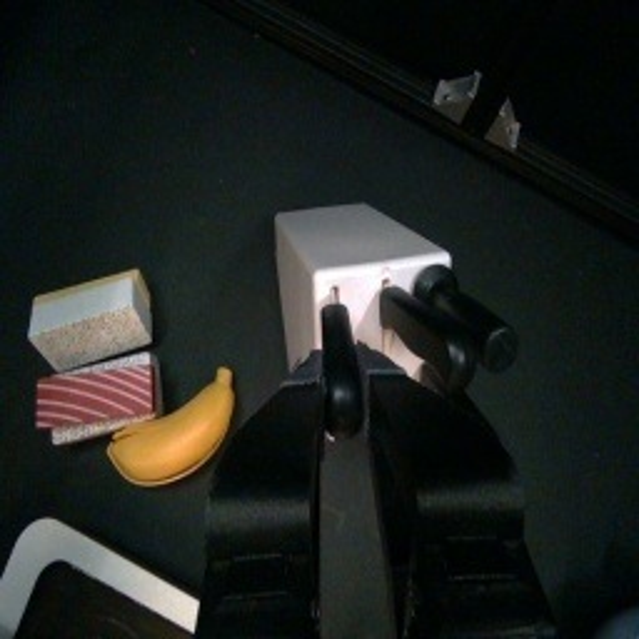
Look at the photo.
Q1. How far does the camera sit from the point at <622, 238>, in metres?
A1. 0.346 m

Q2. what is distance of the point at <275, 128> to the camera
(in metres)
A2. 0.340 m

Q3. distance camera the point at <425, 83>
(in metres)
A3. 0.345 m

